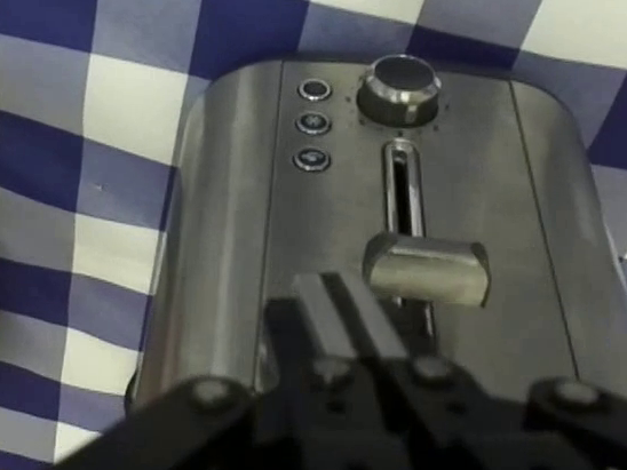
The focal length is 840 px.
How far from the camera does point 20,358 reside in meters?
0.472

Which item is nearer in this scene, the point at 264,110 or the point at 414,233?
the point at 414,233

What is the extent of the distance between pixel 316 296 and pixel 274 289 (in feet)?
0.269

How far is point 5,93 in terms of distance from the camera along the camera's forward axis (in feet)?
1.166

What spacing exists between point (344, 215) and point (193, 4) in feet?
0.391

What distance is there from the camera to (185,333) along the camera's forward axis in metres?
0.234

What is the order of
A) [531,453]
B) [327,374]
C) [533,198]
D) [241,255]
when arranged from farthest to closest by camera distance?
[533,198] > [241,255] > [327,374] > [531,453]

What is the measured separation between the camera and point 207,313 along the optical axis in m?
0.236

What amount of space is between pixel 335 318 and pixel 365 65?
18.6 cm

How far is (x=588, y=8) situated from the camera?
326mm

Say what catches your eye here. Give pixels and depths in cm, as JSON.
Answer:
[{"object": "dial", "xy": [398, 92], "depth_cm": 29.3}]

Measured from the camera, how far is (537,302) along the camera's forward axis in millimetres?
251

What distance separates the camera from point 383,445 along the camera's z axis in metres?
0.106

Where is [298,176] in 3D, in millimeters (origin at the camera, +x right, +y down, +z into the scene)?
(-6, -19, 275)

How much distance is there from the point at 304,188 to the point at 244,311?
5.5cm

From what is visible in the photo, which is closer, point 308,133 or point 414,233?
point 414,233

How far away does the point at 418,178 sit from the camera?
0.279 metres

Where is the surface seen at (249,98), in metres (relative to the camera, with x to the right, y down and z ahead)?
(-0.023, -0.050, 0.306)
